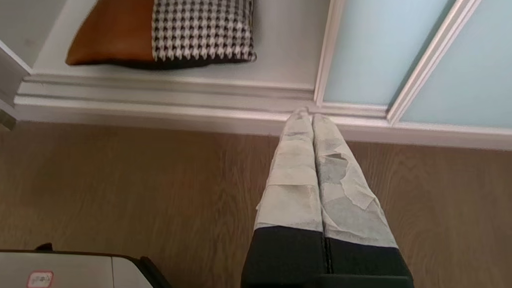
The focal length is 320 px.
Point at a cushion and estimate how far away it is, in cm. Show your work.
Position in the image: (167, 22)
Opposite edges: (88, 14), (252, 14)
Span in the image = 252 - 88 = 164 px
Physical span: about 39.3 cm
Distance from the camera = focal length * physical span / span in the image = 320 * 39.3 / 164 = 76.7 cm
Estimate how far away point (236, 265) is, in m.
0.713
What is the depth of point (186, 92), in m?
0.808
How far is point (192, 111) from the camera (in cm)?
79.1
